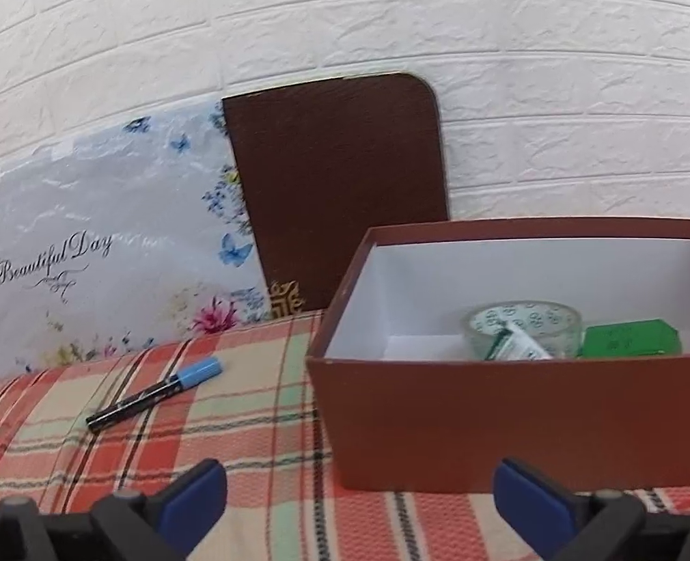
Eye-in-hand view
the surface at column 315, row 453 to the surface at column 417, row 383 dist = 0.13 meters
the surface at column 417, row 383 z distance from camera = 0.25 meters
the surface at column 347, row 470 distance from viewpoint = 0.30 meters
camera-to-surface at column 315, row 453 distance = 0.34 meters
